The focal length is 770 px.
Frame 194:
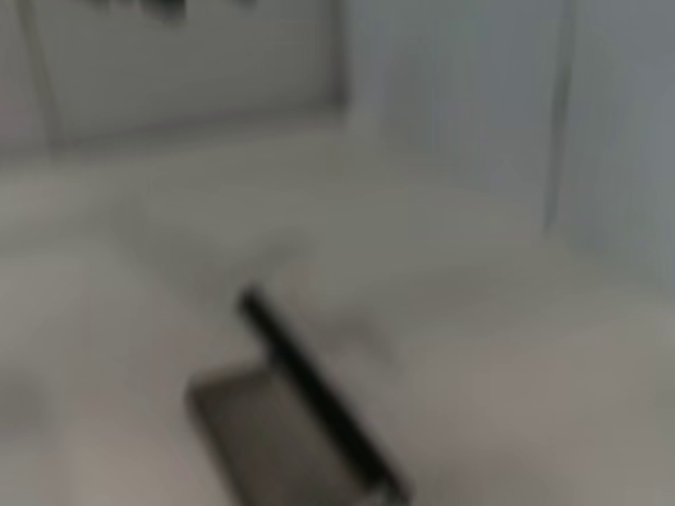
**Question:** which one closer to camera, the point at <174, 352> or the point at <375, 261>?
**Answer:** point at <174, 352>

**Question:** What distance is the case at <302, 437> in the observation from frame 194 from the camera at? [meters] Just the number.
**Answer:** 0.481

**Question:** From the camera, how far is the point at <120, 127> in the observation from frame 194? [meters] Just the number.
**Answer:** 0.936

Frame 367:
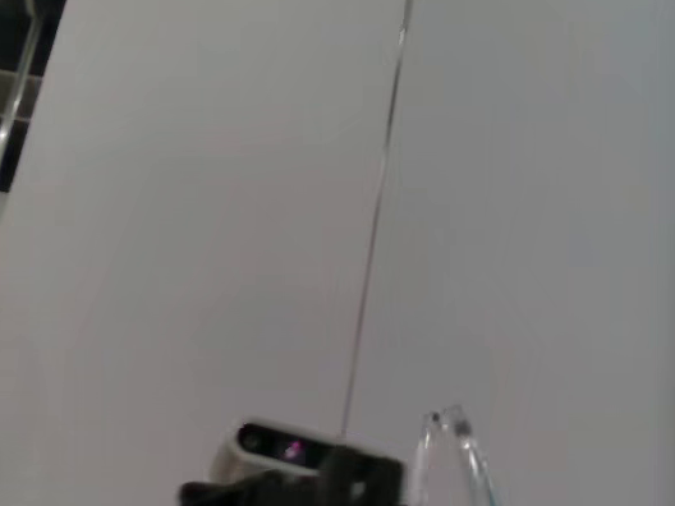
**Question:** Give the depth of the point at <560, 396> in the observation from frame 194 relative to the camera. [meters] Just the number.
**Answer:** 0.524

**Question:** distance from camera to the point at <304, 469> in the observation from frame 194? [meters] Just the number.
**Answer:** 0.459

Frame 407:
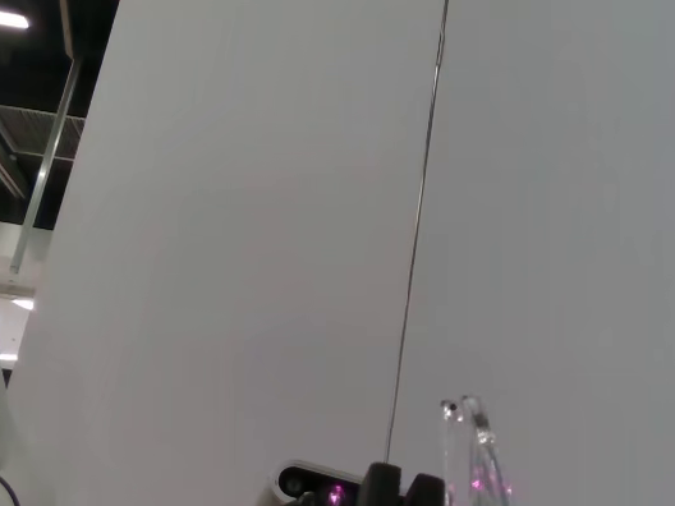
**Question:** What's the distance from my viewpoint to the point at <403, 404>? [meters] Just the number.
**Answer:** 0.760

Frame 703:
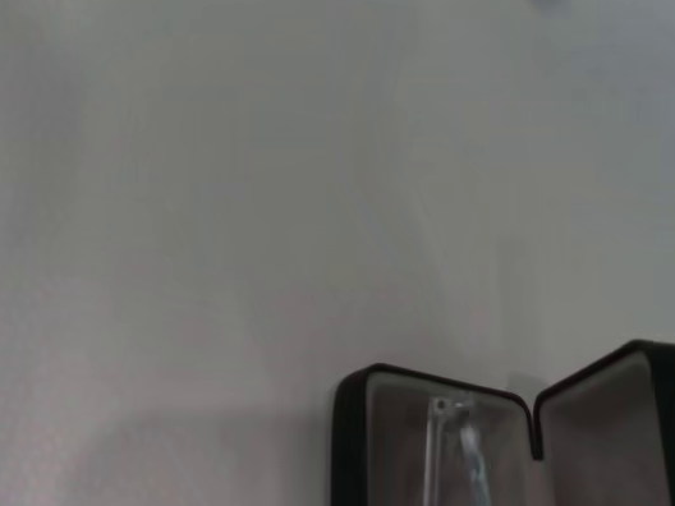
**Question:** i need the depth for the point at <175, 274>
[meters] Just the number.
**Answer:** 0.225

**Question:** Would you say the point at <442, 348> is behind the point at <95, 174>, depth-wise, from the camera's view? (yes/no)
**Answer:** Yes.

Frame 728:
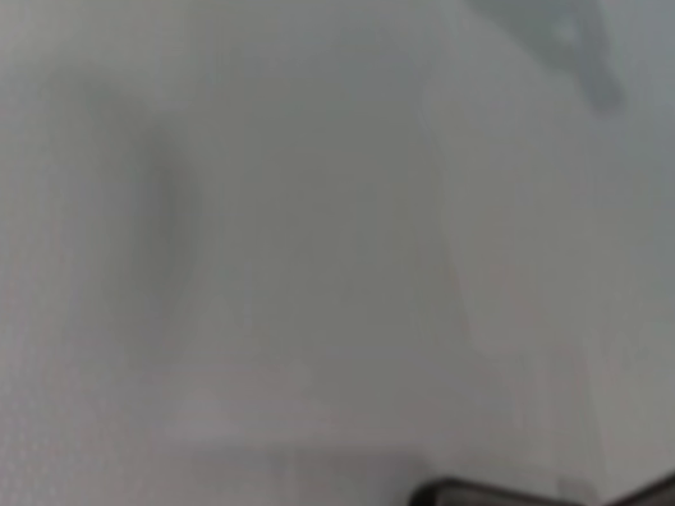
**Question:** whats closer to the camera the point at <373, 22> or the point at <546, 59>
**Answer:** point at <373, 22>

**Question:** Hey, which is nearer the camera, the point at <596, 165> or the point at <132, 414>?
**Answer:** point at <132, 414>

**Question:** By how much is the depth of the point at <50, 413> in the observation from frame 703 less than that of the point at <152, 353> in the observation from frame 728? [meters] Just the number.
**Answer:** 0.035

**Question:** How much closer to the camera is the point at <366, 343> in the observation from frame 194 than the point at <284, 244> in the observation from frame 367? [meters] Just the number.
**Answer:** 0.215

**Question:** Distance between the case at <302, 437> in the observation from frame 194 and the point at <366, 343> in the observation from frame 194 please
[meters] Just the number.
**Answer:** 0.109

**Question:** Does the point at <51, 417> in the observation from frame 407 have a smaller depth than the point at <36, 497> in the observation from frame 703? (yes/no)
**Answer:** No.

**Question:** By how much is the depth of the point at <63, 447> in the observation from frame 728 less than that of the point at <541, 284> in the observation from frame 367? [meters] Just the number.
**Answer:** 0.596

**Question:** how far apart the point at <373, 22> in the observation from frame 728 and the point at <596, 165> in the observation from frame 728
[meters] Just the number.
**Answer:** 0.127

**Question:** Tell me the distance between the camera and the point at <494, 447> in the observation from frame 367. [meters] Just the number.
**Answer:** 0.769

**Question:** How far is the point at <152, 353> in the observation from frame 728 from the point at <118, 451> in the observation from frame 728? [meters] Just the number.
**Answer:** 0.030

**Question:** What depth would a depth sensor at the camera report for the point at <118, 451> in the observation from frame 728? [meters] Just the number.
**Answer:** 0.217

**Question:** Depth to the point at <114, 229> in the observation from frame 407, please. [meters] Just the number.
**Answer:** 0.788

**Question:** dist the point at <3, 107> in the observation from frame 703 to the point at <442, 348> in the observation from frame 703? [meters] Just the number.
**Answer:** 0.153

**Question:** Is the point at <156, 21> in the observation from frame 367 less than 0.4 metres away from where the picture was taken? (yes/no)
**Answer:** No.

